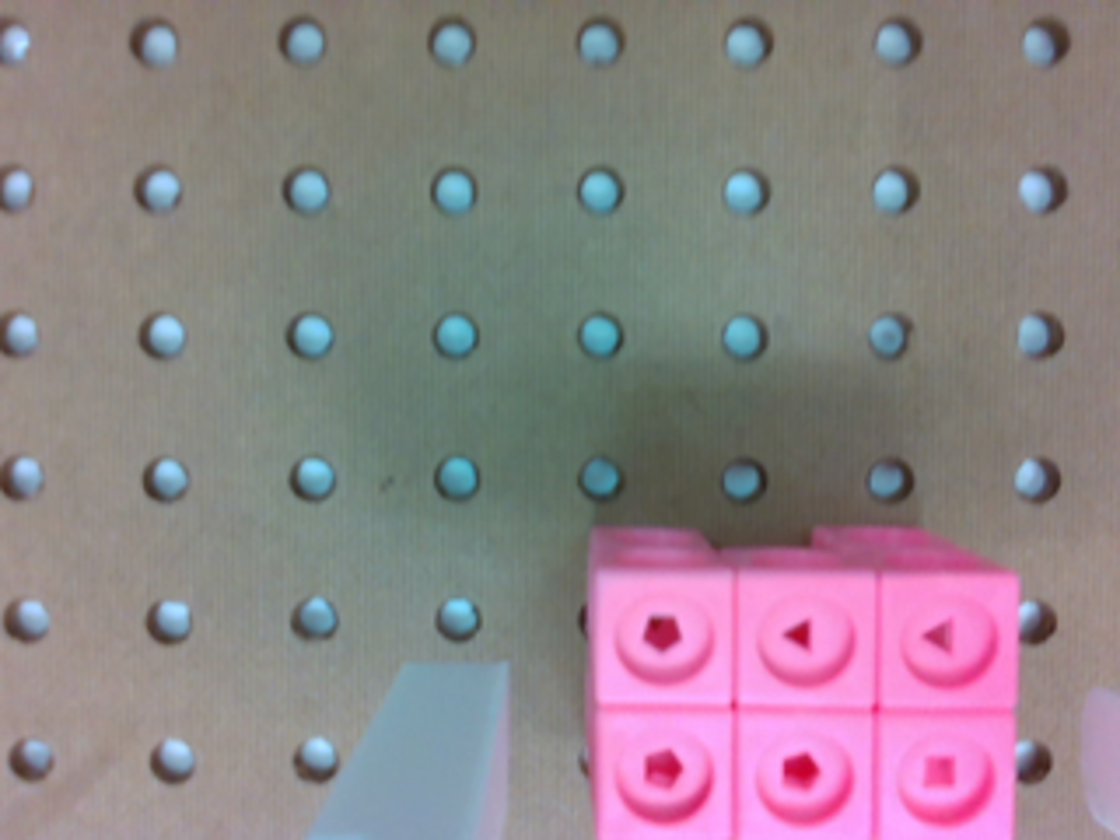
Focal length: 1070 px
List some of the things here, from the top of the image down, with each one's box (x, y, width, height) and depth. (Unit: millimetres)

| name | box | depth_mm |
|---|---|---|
| pink plastic block | [588, 528, 147, 179] | 155 |
| pink plastic block | [721, 550, 157, 160] | 152 |
| pink plastic block | [878, 550, 140, 160] | 152 |
| pink plastic block | [878, 710, 137, 130] | 155 |
| pink plastic block | [735, 710, 140, 130] | 158 |
| pink plastic block | [592, 710, 140, 130] | 158 |

